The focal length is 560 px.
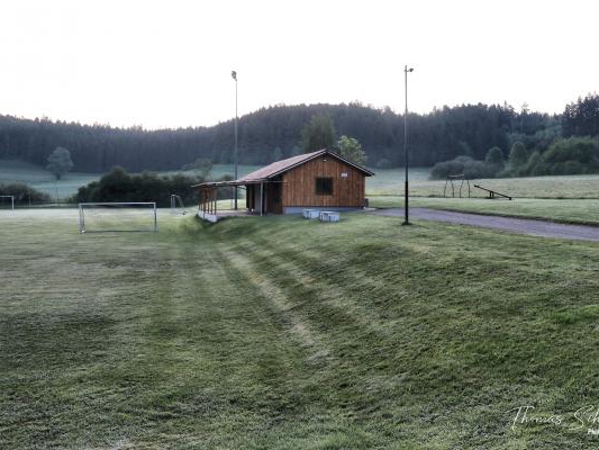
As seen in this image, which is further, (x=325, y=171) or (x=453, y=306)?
(x=325, y=171)

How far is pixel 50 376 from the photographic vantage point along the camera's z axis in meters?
9.83

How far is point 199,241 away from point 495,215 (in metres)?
16.1

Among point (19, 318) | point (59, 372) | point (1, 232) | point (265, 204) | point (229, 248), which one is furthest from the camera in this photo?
point (265, 204)

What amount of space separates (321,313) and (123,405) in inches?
238

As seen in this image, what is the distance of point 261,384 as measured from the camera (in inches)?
379

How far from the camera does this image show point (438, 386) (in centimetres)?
851

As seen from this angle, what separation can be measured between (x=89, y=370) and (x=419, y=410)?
19.2 feet

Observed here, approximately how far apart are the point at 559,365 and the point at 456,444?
234 cm

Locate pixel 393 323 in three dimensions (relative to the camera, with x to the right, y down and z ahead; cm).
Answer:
(195, 203, 1166)

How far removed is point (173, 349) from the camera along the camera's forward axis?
11321 mm

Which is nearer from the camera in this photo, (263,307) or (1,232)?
(263,307)

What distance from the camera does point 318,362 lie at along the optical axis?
10.6m

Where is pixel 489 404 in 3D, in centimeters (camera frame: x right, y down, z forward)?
(256, 241, 761)

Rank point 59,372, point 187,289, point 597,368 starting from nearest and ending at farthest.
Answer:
point 597,368
point 59,372
point 187,289

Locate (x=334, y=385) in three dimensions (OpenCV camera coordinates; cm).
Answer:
(58, 267, 942)

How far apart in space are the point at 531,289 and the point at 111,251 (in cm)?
2004

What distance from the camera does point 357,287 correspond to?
14950 mm

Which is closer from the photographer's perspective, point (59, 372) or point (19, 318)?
point (59, 372)

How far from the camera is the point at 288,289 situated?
16.8 meters

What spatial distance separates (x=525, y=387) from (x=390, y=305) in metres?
5.18

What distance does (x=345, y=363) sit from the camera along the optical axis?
10284 millimetres

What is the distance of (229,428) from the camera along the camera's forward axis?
7954mm
